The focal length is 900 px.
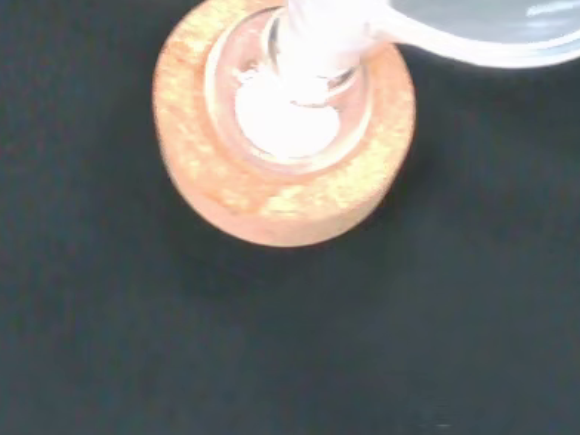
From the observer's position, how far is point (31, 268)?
0.286 meters

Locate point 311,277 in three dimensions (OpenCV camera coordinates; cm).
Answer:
(0.7, 1.9, 29.3)

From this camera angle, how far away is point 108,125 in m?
0.300

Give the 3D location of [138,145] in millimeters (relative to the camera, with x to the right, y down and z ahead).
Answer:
(-49, -23, 299)

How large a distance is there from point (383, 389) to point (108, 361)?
0.279 ft

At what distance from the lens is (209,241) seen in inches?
11.53

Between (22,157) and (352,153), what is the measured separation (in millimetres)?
105

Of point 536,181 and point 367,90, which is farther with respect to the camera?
point 536,181

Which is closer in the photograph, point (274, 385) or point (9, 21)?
point (274, 385)

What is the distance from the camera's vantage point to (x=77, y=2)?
1.020ft

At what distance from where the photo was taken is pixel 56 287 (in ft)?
0.935

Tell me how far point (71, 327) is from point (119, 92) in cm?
7.8

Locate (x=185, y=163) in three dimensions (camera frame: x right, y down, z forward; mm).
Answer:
(-31, -16, 270)

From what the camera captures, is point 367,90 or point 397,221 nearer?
point 367,90

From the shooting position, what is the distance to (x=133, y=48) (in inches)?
12.15

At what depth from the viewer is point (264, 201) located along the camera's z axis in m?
0.269

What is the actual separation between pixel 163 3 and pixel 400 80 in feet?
0.289

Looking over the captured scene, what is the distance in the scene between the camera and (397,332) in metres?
0.290

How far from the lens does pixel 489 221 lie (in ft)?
0.993

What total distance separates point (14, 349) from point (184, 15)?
123 millimetres

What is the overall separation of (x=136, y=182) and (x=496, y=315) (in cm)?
12.5
